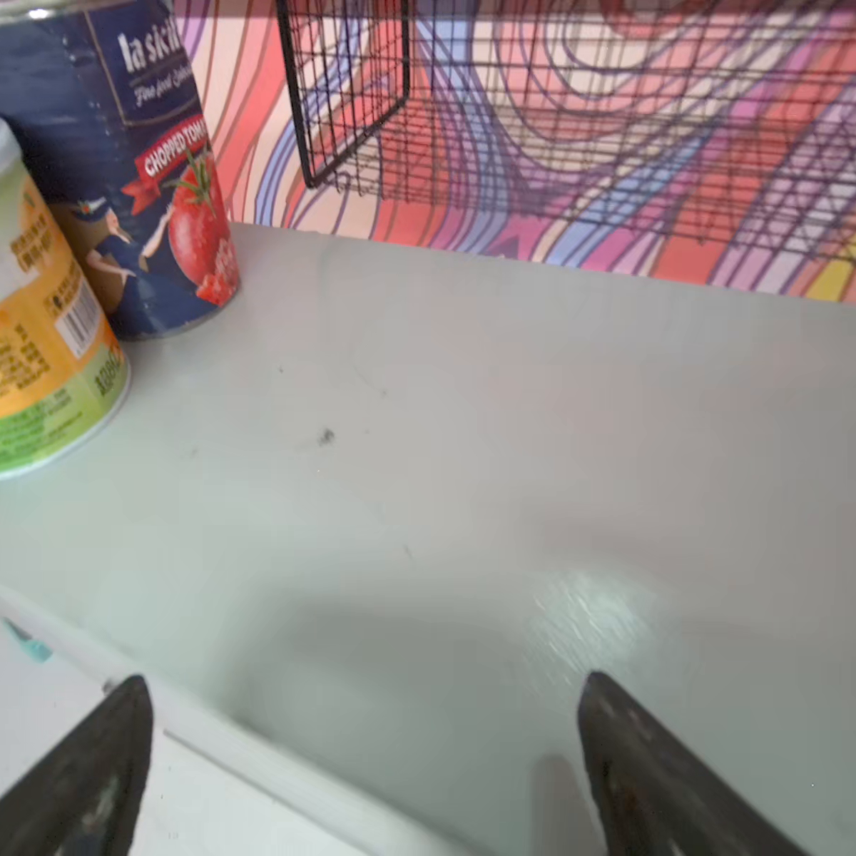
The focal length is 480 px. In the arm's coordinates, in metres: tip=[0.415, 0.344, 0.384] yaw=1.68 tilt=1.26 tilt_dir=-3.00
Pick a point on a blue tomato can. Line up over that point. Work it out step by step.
Blue tomato can: pixel (83, 73)
Where the gripper would land: (359, 730)
Gap right in the image ≈ -0.076 m
Gap up in the image ≈ 0.144 m
Image right, in the arm's axes = (cos(yaw), sin(yaw)) = (cos(1.68), sin(1.68)) = (-0.109, 0.994)
Image up, in the arm's axes = (-sin(yaw), cos(yaw)) = (-0.994, -0.109)
Move = gap right × image right + gap up × image up = -0.076 × (-0.109, 0.994) + 0.144 × (-0.994, -0.109) = (-0.135, -0.091) m
Goal = tip + move = (0.415, 0.344) + (-0.135, -0.091) = (0.280, 0.253) m
Length of the move = √((-0.135)² + (-0.091)²) = 0.163 m
Lined up to begin with (within 0.02 m)? 0.163 ≥ 0.02, so no
